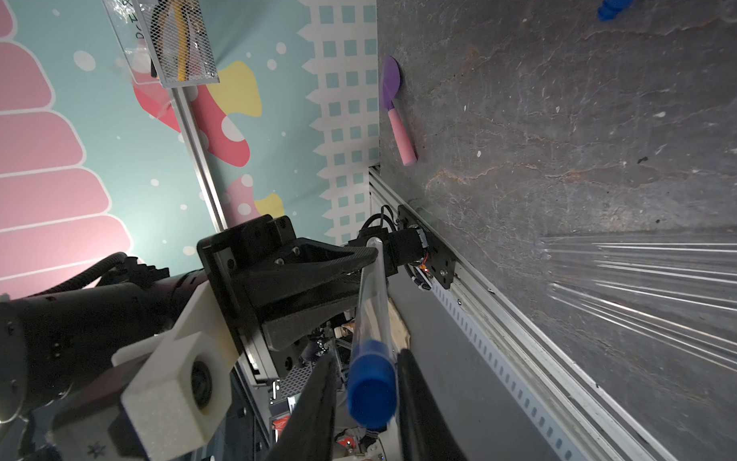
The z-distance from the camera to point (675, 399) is 8.2in.
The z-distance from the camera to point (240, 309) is 6.6in.
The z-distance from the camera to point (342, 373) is 30.5in.
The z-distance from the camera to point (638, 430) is 9.4in.
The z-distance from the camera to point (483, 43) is 11.9in.
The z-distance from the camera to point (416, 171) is 20.1in.
